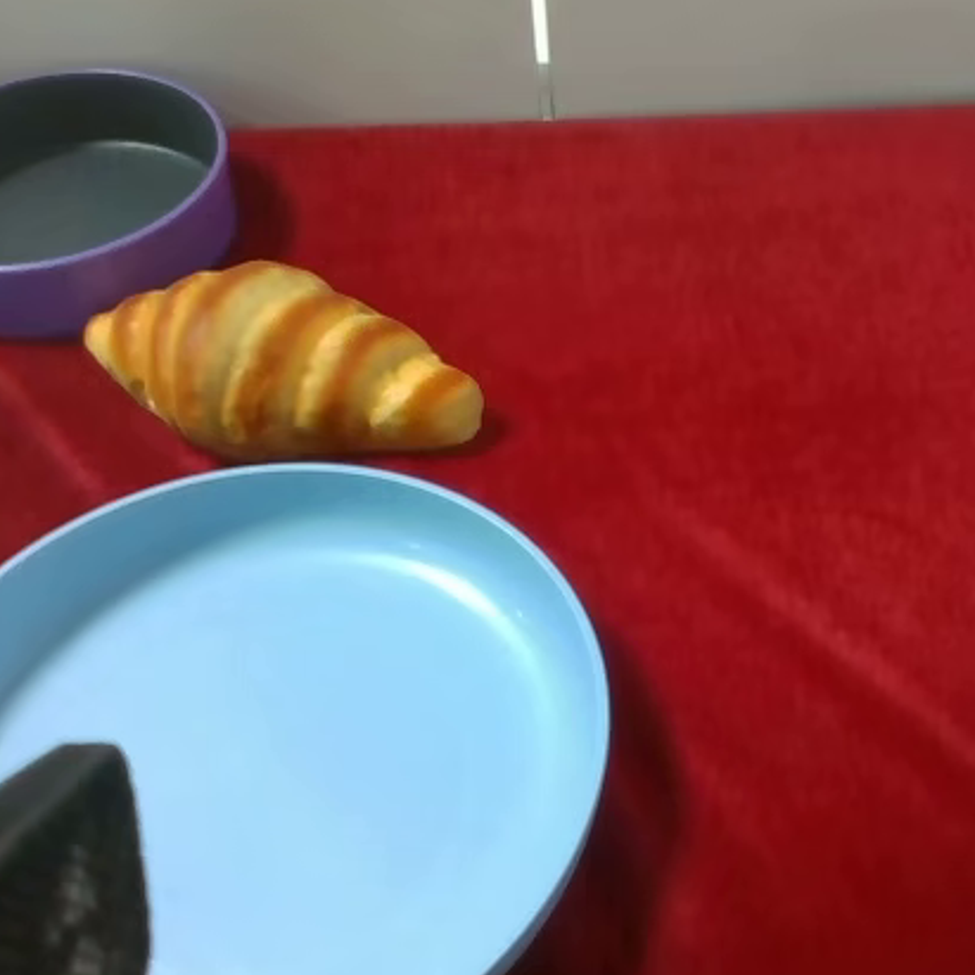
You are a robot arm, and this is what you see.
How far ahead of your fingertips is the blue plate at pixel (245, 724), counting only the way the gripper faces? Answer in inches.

10.5 inches

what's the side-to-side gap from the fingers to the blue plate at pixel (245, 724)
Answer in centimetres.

11.4 centimetres to the left

